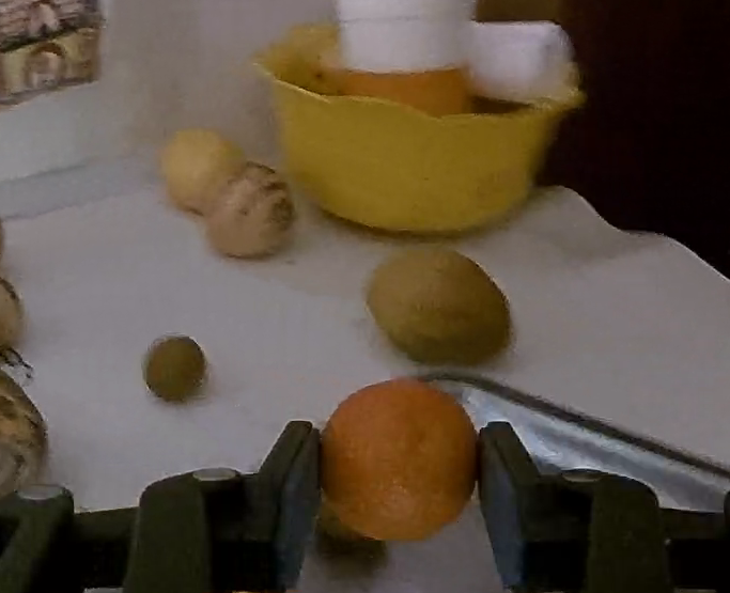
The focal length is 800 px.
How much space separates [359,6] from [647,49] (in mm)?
306

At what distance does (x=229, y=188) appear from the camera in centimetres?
45.3

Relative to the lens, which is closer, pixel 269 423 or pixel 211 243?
pixel 269 423

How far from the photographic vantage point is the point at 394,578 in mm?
272

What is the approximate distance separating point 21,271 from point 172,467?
0.190 metres

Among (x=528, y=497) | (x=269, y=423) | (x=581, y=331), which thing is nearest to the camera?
(x=528, y=497)

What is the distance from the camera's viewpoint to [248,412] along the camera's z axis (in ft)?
1.152

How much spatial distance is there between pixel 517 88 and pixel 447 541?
12.22 inches

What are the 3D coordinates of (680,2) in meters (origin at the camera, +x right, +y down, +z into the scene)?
(0.285, -0.265, 0.649)

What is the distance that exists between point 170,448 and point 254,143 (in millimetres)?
319

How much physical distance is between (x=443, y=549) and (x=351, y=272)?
0.216m

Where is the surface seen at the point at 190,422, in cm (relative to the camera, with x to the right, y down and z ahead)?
(-7.7, 5.6, 34.3)

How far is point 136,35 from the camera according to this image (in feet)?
1.596

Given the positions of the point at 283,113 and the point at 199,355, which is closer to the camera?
the point at 199,355

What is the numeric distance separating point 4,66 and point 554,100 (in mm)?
348

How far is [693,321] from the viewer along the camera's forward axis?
444 millimetres

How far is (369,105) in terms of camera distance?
0.427 m

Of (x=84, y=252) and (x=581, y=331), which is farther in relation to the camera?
(x=84, y=252)

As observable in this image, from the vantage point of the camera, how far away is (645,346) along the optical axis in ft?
1.368

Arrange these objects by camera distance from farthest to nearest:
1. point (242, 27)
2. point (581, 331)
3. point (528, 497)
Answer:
point (242, 27)
point (581, 331)
point (528, 497)

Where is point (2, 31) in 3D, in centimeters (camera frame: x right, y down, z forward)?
(-21.7, -15.4, 42.1)

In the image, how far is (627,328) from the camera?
0.433 meters

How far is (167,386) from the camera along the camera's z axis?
34.8 cm
